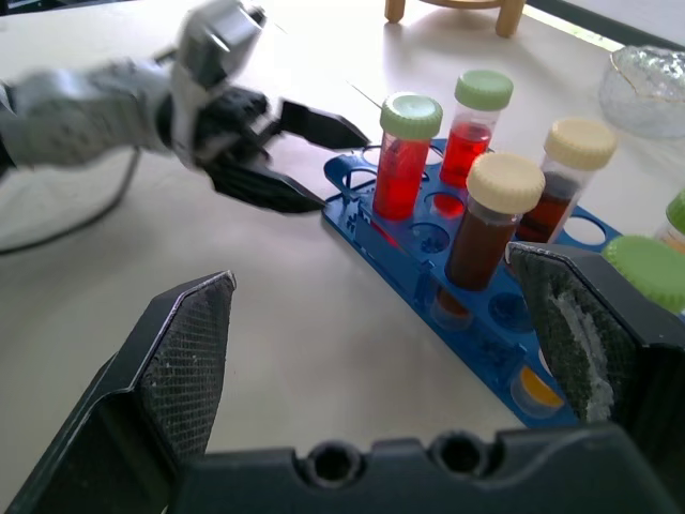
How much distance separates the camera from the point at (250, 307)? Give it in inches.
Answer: About 10.8in.
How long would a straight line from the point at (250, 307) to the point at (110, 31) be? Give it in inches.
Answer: Roughly 19.5in in a straight line.
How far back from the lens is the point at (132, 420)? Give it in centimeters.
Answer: It's 6.2cm away.
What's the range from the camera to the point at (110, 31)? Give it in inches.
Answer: Maybe 21.8in.
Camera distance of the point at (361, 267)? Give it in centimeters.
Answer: Its depth is about 30.5cm.
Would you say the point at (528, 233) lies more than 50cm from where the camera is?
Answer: Nope
